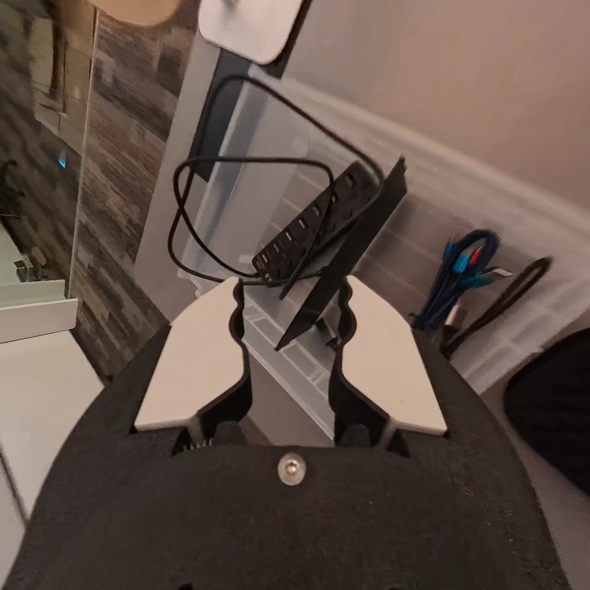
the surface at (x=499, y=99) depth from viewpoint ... 203 millimeters
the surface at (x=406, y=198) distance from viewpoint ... 246 millimeters
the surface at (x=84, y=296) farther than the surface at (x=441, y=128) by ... 2261 millimeters
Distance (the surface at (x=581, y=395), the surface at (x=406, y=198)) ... 211 millimeters
